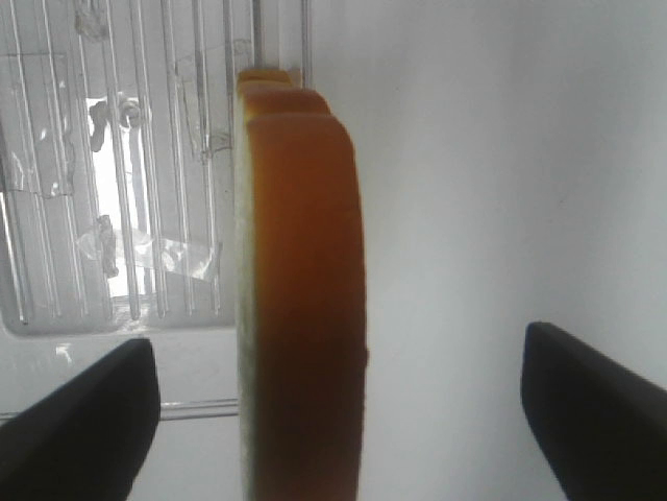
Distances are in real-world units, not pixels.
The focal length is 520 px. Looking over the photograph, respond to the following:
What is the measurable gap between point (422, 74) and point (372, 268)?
0.086 m

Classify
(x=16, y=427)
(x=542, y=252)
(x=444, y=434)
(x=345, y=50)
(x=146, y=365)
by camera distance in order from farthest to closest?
(x=444, y=434) → (x=542, y=252) → (x=345, y=50) → (x=146, y=365) → (x=16, y=427)

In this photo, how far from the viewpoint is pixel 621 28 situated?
8.57 inches

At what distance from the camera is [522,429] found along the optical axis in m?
0.274

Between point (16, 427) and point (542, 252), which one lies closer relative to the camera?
point (16, 427)

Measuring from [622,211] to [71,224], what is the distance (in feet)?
0.793

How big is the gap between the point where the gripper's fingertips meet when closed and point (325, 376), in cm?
3.5

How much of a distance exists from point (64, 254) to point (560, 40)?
222mm

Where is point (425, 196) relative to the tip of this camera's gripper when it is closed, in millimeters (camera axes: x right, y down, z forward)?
(40, -47, 109)

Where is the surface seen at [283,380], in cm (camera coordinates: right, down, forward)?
(-0.8, 2.4, 8.6)

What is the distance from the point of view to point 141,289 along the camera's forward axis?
22.4 cm

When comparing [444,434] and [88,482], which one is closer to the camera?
[88,482]

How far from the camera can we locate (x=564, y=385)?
10.2 cm

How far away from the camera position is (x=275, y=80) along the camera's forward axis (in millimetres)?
195

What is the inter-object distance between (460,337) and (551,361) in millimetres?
149

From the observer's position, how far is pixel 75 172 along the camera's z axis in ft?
0.681

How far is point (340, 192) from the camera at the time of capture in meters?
0.090

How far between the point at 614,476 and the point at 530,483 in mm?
228

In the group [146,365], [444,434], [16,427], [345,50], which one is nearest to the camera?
[16,427]

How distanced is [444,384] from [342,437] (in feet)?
0.598

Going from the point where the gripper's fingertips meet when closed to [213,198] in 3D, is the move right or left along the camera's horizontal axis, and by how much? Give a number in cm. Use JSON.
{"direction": "left", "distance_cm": 5.0}

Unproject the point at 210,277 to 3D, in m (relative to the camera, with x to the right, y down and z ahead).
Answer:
(-0.053, 0.019, 0.226)

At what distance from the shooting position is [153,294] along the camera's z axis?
0.740 feet

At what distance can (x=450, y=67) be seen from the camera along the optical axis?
214 mm

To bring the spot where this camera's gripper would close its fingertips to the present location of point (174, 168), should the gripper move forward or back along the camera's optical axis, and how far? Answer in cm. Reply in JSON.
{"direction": "forward", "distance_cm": 9.1}

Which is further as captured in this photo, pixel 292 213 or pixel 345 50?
pixel 345 50

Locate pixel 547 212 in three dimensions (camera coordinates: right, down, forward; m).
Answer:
(0.097, -0.009, 0.239)
